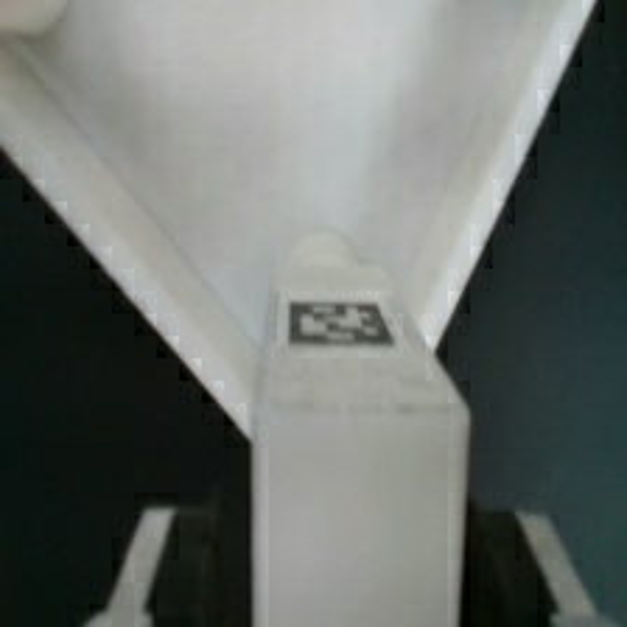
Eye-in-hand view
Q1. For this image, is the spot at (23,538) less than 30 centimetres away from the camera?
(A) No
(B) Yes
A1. B

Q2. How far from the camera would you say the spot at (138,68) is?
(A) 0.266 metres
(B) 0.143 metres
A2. B

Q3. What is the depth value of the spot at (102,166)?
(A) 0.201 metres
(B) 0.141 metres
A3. B

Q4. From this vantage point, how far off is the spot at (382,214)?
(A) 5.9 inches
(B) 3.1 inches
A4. A

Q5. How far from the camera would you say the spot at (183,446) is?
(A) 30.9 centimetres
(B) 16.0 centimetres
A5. B

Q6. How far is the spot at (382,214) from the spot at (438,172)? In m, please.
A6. 0.020 metres

